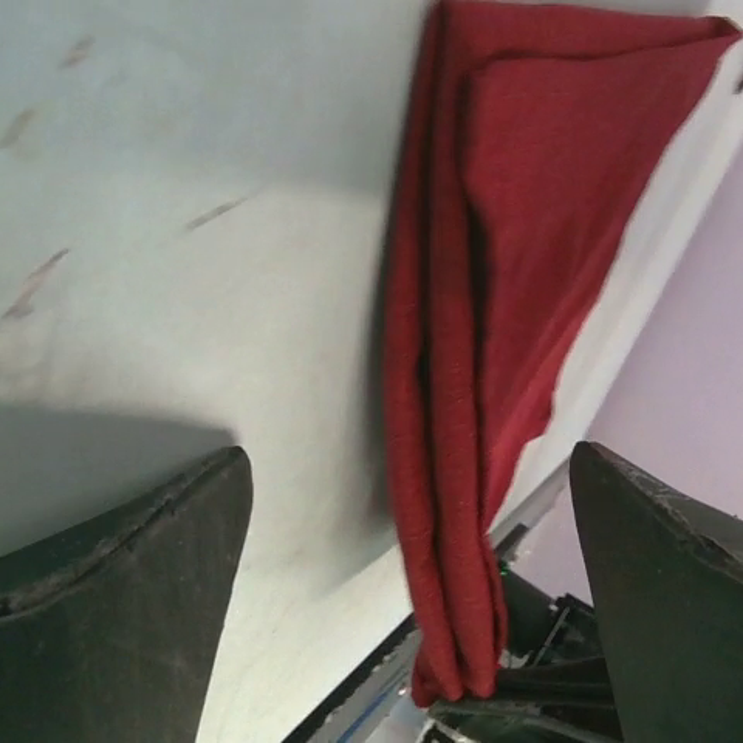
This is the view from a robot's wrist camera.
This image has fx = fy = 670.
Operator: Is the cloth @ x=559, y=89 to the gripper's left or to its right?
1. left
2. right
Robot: 2.
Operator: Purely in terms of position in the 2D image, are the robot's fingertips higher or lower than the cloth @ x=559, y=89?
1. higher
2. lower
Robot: 2.
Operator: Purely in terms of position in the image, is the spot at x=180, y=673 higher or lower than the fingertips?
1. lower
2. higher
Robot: 1.
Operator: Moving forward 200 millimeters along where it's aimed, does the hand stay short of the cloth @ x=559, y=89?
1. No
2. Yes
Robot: 1.
